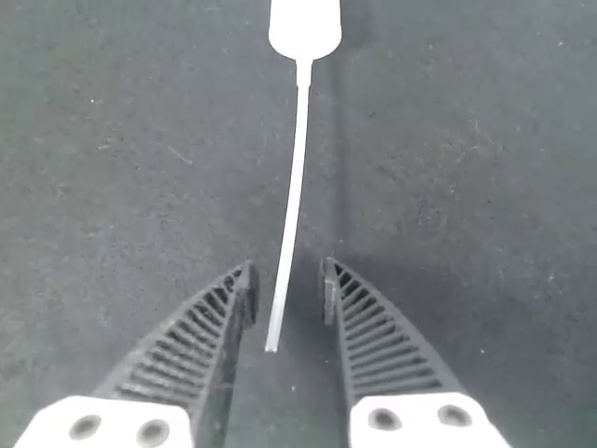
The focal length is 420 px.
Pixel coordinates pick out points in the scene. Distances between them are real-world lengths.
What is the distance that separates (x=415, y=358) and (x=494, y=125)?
0.086m

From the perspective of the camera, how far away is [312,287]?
0.439ft

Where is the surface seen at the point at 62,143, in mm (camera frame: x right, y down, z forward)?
(-81, -26, 150)

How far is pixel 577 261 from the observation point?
0.129 m

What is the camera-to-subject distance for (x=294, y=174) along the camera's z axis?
14.1 centimetres

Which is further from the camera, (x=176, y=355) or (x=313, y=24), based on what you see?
(x=313, y=24)

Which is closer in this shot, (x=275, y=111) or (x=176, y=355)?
(x=176, y=355)

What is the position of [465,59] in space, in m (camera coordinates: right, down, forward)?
(0.058, -0.053, 0.143)

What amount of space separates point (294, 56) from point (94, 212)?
3.31 inches

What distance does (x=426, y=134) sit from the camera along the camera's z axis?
13.9cm

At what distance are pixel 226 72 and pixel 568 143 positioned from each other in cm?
11.5

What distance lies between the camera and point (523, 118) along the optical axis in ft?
0.452

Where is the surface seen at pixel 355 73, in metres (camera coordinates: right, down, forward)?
(0.021, -0.050, 0.145)

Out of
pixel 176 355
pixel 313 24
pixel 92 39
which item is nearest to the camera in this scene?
pixel 176 355

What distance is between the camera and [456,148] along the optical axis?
0.138 m

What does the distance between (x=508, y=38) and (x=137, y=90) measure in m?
0.129

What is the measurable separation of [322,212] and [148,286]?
6.1 centimetres

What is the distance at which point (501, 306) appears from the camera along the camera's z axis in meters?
0.128

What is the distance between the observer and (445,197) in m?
0.135

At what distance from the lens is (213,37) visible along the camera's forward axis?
153mm

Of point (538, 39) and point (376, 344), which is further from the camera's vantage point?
point (538, 39)

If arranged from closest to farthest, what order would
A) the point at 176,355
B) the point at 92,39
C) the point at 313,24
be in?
the point at 176,355
the point at 313,24
the point at 92,39

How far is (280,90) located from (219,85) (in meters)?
0.022
